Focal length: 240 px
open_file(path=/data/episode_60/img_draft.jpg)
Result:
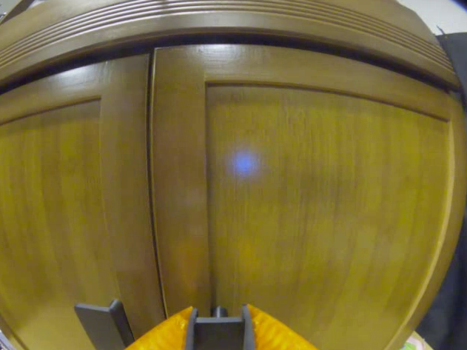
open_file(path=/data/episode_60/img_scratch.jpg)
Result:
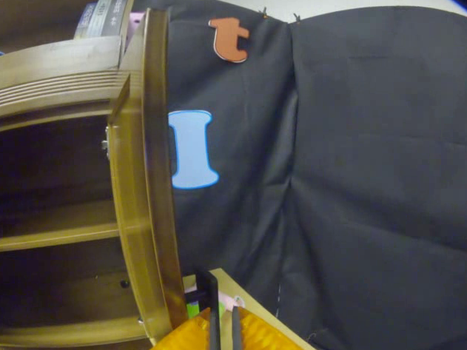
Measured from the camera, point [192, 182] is 81 cm away.
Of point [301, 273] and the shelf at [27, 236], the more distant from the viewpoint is point [301, 273].
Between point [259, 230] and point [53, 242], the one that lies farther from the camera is point [259, 230].
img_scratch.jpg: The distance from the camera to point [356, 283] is 75 cm.
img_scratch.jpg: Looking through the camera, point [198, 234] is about 85 cm away.
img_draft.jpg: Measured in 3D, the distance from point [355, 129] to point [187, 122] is 11 cm.
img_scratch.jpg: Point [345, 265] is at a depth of 80 cm.
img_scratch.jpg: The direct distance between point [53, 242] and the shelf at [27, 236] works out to 7 cm.
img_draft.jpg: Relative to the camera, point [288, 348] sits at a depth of 7 cm.
